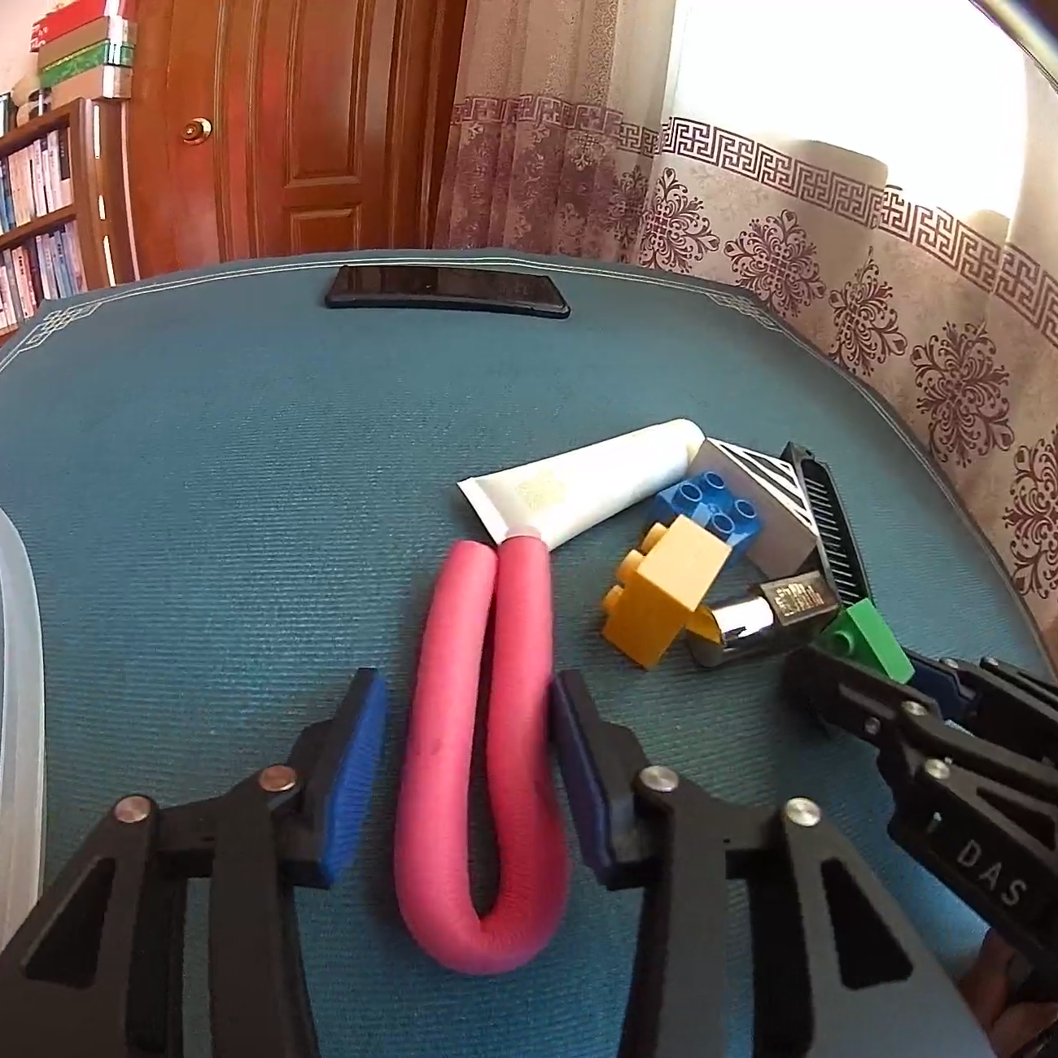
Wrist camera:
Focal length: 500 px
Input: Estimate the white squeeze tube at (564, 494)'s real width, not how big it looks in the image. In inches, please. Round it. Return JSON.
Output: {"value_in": 1}
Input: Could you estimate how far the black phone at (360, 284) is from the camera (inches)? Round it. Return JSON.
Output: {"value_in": 12}
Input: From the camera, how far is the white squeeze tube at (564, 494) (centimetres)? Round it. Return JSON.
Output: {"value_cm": 16}
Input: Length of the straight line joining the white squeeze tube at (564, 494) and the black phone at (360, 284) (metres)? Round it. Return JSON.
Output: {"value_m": 0.24}
